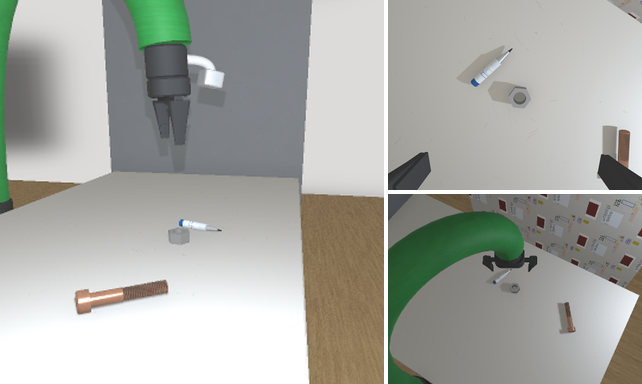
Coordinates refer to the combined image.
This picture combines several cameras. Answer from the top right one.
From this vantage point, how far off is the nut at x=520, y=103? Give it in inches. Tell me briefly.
The nut at x=520, y=103 lies at roughly 9.3 in from the camera.
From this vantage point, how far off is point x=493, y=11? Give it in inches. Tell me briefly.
Point x=493, y=11 lies at roughly 8.7 in from the camera.
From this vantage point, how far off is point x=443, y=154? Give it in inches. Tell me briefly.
Point x=443, y=154 lies at roughly 10.7 in from the camera.
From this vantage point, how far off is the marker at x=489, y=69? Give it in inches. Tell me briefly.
The marker at x=489, y=69 lies at roughly 8.9 in from the camera.
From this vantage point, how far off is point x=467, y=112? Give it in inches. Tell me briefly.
Point x=467, y=112 lies at roughly 10.0 in from the camera.
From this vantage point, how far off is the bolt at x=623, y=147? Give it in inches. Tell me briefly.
The bolt at x=623, y=147 lies at roughly 9.6 in from the camera.
